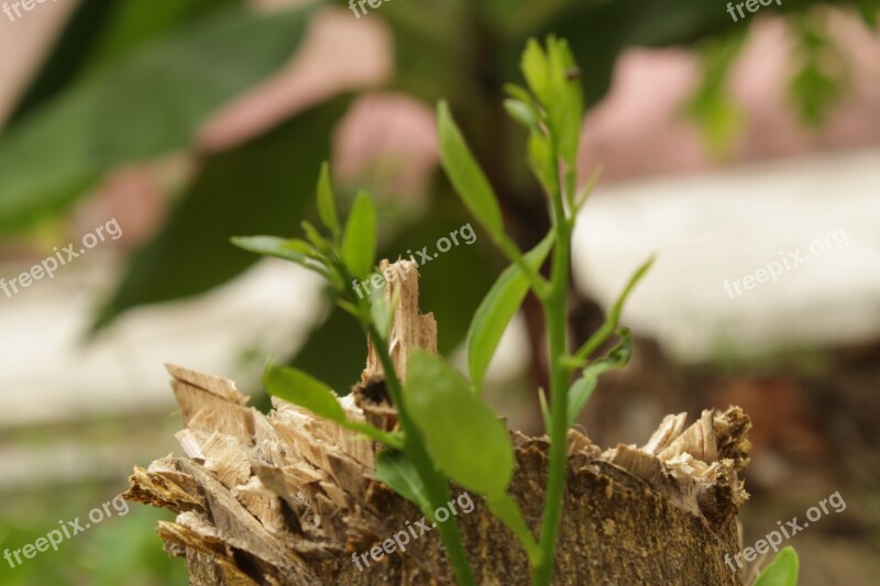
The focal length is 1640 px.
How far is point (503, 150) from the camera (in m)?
0.767
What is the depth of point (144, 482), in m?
0.286
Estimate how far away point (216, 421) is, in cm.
30.9
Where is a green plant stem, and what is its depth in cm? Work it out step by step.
Pixel: (425, 466)
Edges: (370, 325), (469, 585)
Apparent span = √((469 - 370)² + (585 - 325)²) = 278 px
Physical span ≈ 4.2 cm
Distance from the camera = focal length × physical span / apparent span = 1640 × 4.2 / 278 = 24.8 cm
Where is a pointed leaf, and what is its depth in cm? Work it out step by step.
Pixel: (499, 311)
Edges: (471, 380), (550, 233)
Apparent span = √((550 - 471)² + (380 - 233)²) = 167 px
Physical span ≈ 2.6 cm
Distance from the camera = focal length × physical span / apparent span = 1640 × 2.6 / 167 = 25.5 cm
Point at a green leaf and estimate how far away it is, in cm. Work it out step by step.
Pixel: (228, 212)
Edges: (96, 327), (347, 102)
Apparent span = √((347 - 96)² + (327 - 102)²) = 337 px
Physical span ≈ 16.2 cm
Distance from the camera = focal length × physical span / apparent span = 1640 × 16.2 / 337 = 78.8 cm
